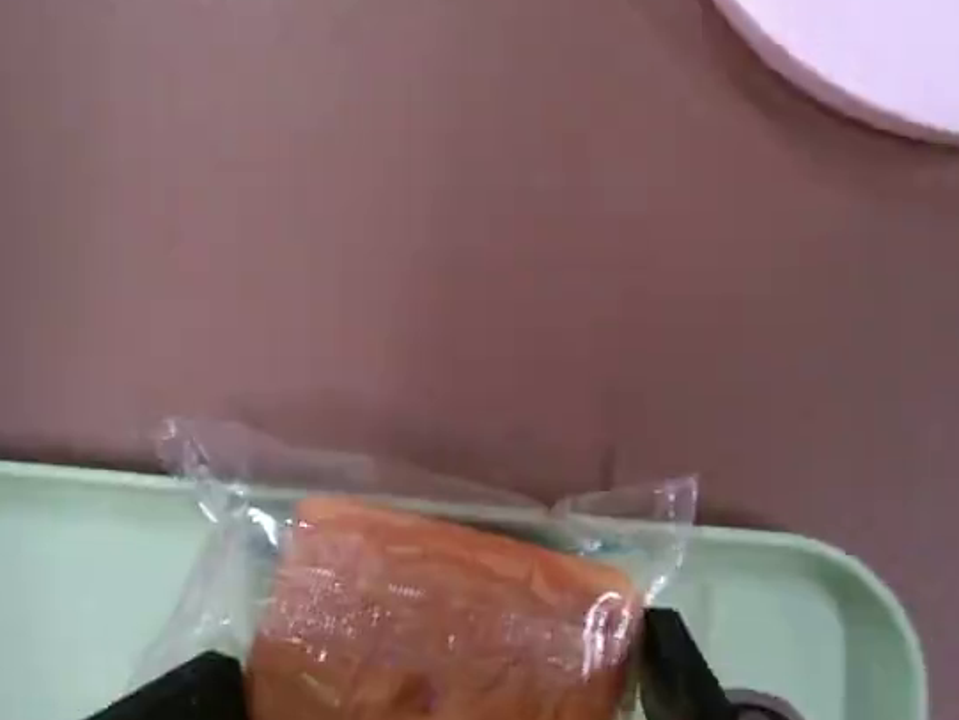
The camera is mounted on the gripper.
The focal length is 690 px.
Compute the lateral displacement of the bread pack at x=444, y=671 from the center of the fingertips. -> Best guess: 0.2 cm to the right.
